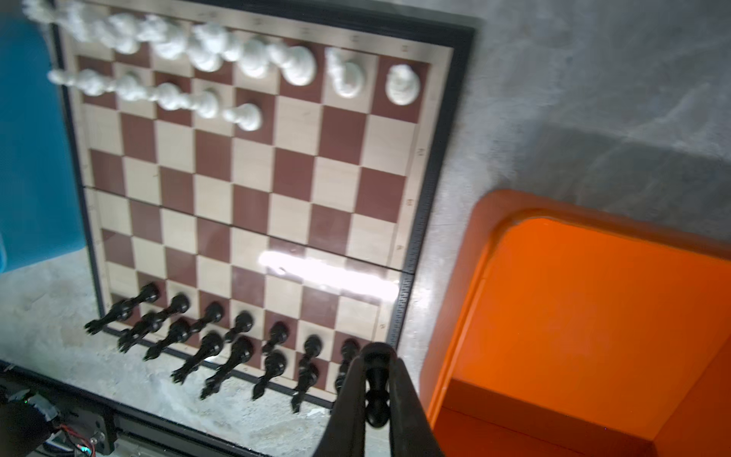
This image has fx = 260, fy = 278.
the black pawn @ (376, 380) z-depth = 3.3 inches
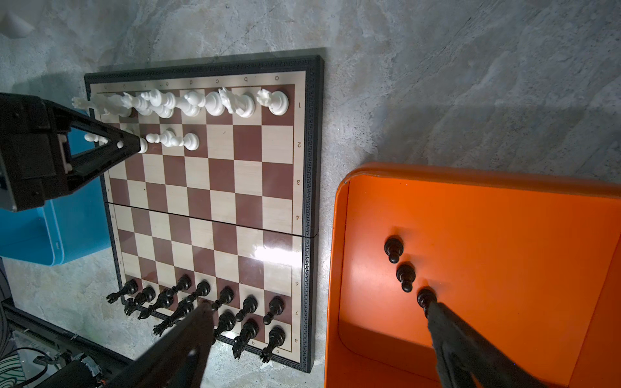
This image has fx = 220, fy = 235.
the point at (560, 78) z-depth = 5.6 inches
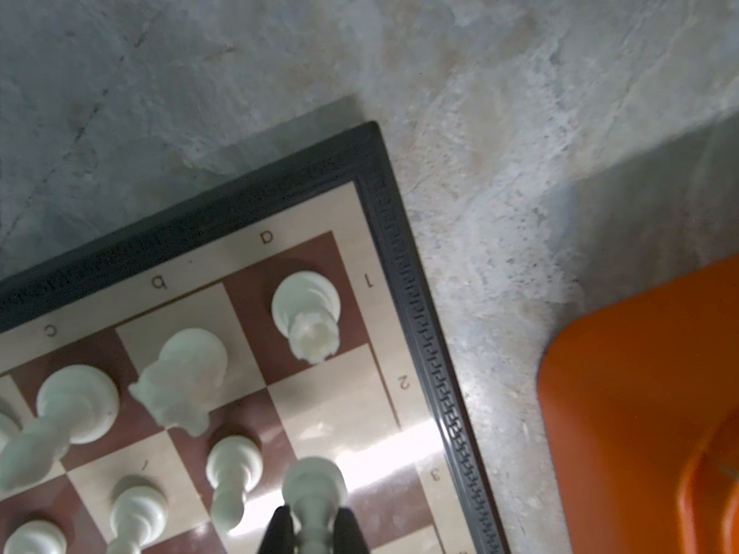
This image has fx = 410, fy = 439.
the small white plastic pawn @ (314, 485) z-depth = 3.6 inches
